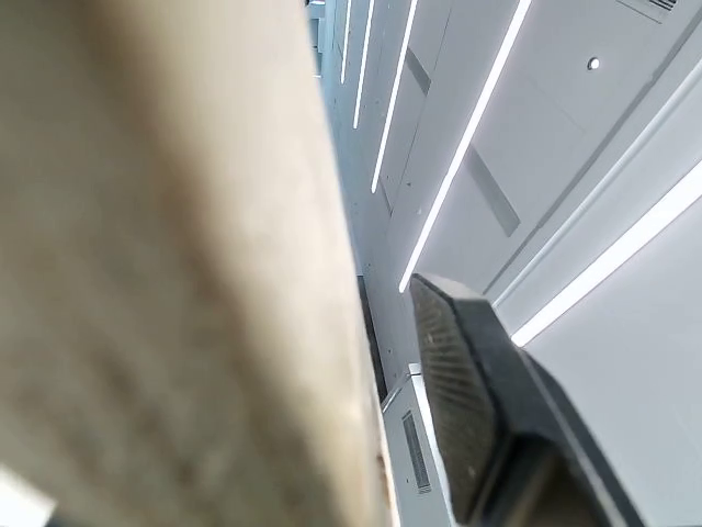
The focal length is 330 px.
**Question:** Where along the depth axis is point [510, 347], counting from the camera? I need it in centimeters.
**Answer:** 6.3 cm

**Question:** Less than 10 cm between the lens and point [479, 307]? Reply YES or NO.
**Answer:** YES

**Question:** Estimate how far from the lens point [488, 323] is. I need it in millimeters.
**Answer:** 67 mm

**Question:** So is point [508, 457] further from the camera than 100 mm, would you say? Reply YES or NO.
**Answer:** NO

